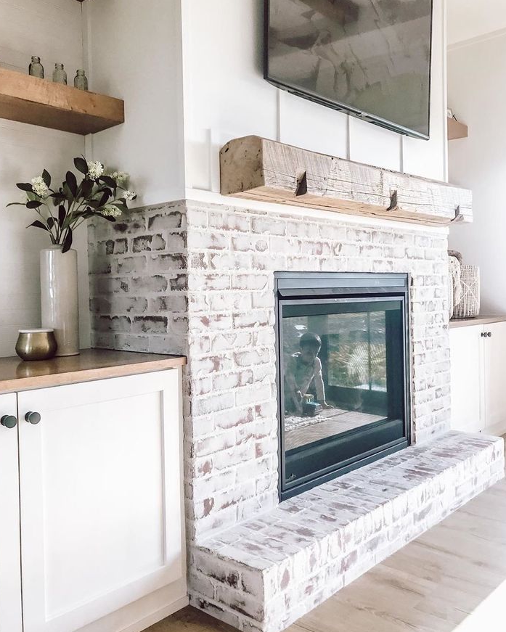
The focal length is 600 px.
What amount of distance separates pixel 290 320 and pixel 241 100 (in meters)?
0.85

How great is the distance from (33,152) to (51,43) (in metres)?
0.41

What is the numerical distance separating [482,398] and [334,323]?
1.56 meters

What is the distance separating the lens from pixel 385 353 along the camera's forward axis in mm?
2959

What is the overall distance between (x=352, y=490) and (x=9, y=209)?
1.64 metres

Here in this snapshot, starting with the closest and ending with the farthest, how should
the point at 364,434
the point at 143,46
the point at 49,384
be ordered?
the point at 49,384, the point at 143,46, the point at 364,434

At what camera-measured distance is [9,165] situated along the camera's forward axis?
2045 millimetres

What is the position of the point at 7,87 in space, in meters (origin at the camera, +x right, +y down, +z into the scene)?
(-0.72, -0.67, 1.76)

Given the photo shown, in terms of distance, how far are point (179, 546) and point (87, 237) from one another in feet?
3.83

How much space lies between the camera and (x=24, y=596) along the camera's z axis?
4.83ft

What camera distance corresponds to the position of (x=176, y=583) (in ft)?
6.22

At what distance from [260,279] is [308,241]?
0.32m

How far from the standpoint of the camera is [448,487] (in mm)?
2581

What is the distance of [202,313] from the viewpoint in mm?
1924

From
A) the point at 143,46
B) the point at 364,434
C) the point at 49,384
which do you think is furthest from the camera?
the point at 364,434

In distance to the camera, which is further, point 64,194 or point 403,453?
point 403,453

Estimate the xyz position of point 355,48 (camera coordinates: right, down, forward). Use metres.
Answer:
(0.42, -1.10, 2.45)

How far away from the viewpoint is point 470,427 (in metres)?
3.56

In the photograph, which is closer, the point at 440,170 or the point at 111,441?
the point at 111,441

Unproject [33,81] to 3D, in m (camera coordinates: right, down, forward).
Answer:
(-0.67, -0.72, 1.83)

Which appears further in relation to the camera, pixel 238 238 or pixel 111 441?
pixel 238 238

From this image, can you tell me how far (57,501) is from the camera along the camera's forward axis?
61.1 inches

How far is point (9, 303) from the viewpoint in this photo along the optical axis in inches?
80.3
